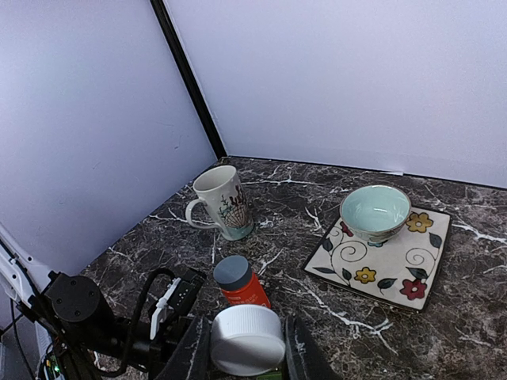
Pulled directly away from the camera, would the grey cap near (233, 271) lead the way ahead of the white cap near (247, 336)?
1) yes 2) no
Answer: 1
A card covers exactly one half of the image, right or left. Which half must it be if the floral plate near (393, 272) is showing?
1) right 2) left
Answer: 2
